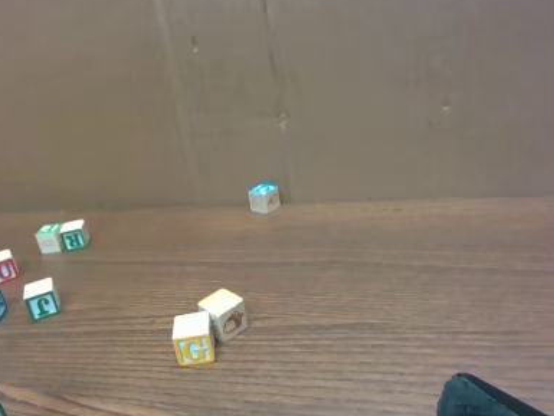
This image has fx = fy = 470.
how far in front of the tool tip is the cube located at (194, 346), along the approach
Report lengths in centimetres. Roughly is fine. Answer in JSON.
Answer:
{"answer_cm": 23}
need to line the fingers up with the cube located at (194, 346), which way, left or right? Answer in JSON.
Answer:
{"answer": "left"}
